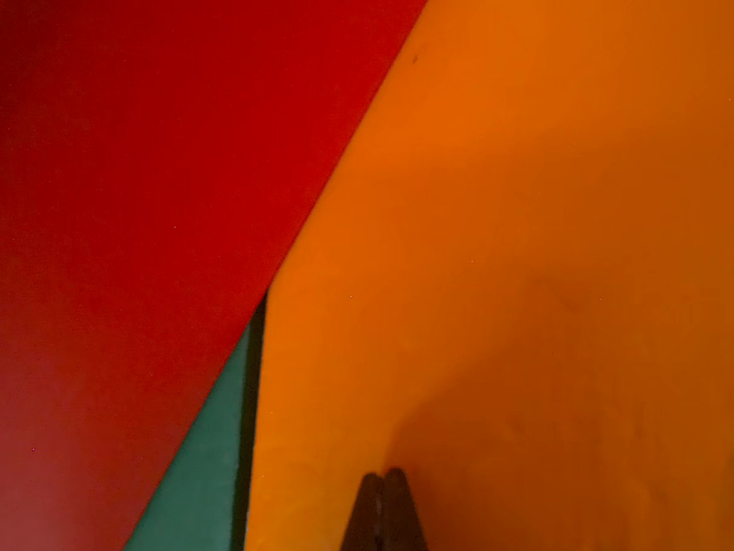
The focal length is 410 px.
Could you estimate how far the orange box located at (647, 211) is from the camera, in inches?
3.5 in
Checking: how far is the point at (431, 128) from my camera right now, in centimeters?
11.1 cm
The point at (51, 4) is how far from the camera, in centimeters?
4.8 cm
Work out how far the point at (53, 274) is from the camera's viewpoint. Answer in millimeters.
66 mm
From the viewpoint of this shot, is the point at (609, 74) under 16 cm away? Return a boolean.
True
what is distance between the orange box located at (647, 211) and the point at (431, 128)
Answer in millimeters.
57 mm
